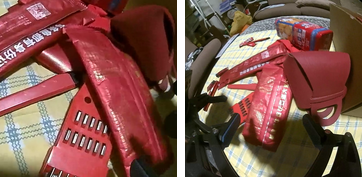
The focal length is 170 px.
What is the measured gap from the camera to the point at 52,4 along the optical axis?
0.17 meters

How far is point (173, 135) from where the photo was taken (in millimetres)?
98

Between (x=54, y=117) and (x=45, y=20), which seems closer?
(x=54, y=117)

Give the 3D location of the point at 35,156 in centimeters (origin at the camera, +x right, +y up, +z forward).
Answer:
(-3.7, -4.9, 11.0)

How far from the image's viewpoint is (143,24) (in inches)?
5.99

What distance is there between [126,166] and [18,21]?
6.32 inches

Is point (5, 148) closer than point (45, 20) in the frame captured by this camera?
Yes

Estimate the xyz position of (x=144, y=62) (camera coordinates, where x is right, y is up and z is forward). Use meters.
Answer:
(0.062, 0.029, 0.177)

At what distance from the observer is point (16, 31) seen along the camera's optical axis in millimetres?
137

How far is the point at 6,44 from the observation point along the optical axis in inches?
5.03

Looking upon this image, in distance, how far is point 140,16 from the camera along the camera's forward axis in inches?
6.02

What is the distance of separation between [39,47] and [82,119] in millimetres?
73

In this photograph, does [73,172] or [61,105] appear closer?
[73,172]

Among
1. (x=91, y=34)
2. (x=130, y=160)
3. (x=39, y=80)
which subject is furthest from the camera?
(x=91, y=34)

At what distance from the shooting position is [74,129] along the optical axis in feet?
0.40

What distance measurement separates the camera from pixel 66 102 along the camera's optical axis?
0.471ft

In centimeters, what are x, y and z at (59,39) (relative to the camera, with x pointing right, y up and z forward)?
(-2.7, 4.9, 16.3)

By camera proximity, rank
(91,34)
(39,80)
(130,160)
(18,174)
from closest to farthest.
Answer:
(18,174), (130,160), (39,80), (91,34)

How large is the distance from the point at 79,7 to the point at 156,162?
0.18 m

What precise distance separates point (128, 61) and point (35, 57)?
9.3 cm

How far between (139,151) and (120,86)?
2.33 inches

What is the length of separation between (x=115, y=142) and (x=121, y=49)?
9.9cm

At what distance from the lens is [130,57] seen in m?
0.18
